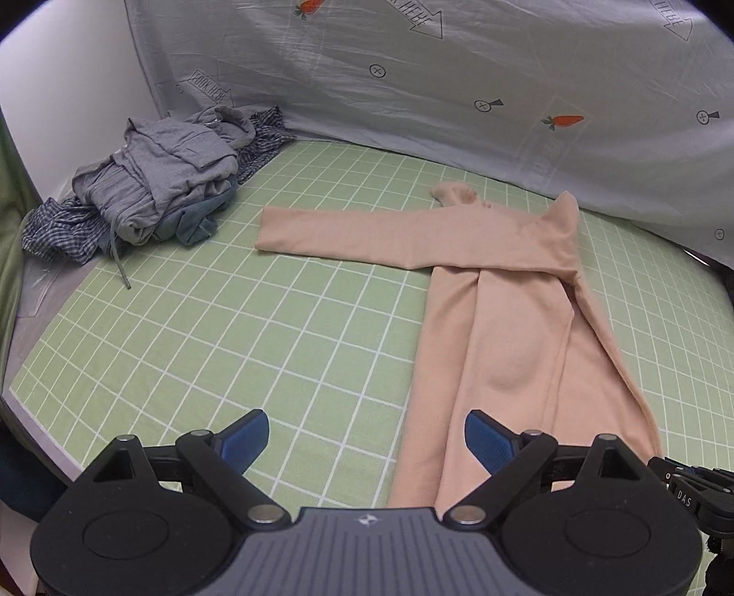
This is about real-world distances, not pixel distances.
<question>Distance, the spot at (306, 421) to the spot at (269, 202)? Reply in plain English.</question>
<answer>In the real scene, the spot at (306, 421) and the spot at (269, 202) are separated by 0.350 m, point to point.</answer>
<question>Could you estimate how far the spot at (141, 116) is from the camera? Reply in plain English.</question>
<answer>The spot at (141, 116) is at a depth of 0.582 m.</answer>
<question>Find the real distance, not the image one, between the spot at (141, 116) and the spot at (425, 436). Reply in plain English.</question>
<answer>The direct distance between the spot at (141, 116) and the spot at (425, 436) works out to 0.926 m.</answer>
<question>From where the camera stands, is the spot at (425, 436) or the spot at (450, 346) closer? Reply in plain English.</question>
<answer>Between the spot at (425, 436) and the spot at (450, 346), the lens is nearest to the spot at (425, 436).</answer>
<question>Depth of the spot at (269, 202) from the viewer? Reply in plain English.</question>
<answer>In camera coordinates, the spot at (269, 202) has a depth of 0.478 m.</answer>
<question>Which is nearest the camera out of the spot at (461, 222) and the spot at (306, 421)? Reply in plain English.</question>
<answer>Comparing the spot at (461, 222) with the spot at (306, 421), the nearer to the camera is the spot at (306, 421).</answer>
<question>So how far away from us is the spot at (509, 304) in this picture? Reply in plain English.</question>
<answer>From the lens, the spot at (509, 304) is about 0.342 m away.</answer>
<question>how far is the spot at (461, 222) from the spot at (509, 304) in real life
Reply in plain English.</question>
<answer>The spot at (509, 304) and the spot at (461, 222) are 0.138 m apart.</answer>
